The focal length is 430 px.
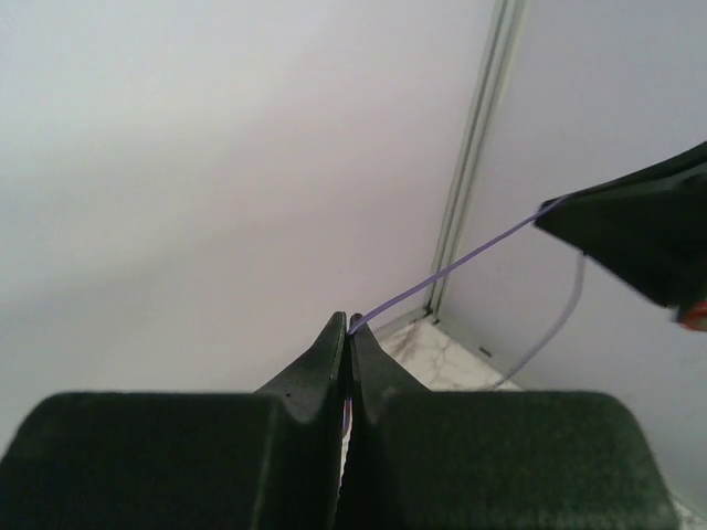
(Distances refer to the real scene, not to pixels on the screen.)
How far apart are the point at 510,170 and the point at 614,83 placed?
20.6 centimetres

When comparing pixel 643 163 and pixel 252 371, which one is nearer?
pixel 643 163

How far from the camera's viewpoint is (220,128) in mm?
490

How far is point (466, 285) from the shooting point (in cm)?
93.4

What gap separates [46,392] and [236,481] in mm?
607

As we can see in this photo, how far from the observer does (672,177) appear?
0.198m

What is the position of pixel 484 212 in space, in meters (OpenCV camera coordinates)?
(0.257, -0.106, 0.846)

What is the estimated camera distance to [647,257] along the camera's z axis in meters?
0.217

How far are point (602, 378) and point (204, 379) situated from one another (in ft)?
2.223

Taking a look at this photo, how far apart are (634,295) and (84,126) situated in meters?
0.773

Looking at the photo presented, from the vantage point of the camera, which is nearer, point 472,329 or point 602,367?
point 602,367

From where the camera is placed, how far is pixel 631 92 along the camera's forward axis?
0.603 metres

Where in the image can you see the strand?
[440,274]

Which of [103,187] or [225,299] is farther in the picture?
[225,299]

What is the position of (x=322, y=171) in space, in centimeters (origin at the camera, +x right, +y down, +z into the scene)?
(-4.4, -13.5, 61.8)

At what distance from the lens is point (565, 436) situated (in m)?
0.032

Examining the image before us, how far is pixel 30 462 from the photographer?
30mm

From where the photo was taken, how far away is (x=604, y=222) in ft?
0.730
